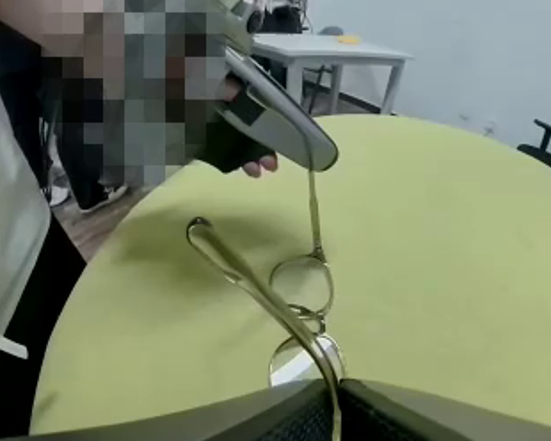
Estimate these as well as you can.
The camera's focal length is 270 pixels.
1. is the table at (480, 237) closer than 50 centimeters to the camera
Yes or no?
Yes.
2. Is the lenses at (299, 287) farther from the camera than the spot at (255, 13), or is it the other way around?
The lenses at (299, 287).
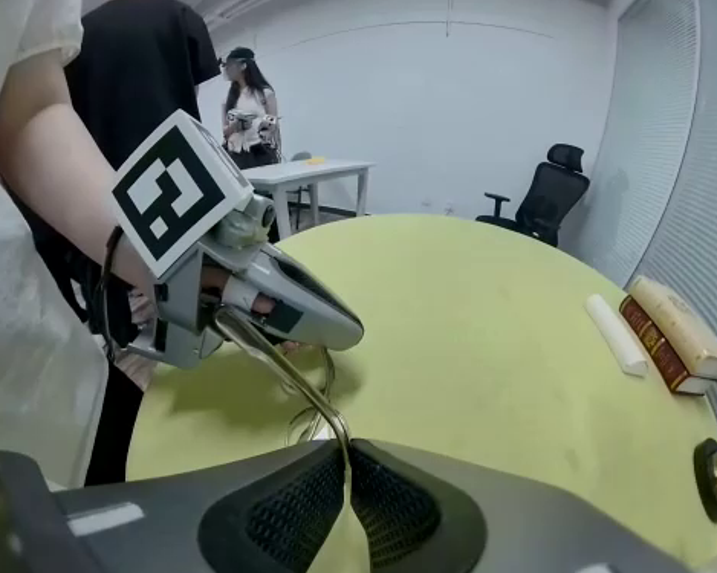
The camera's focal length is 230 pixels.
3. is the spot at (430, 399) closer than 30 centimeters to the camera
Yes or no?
Yes.
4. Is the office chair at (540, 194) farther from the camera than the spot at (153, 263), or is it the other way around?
The office chair at (540, 194).
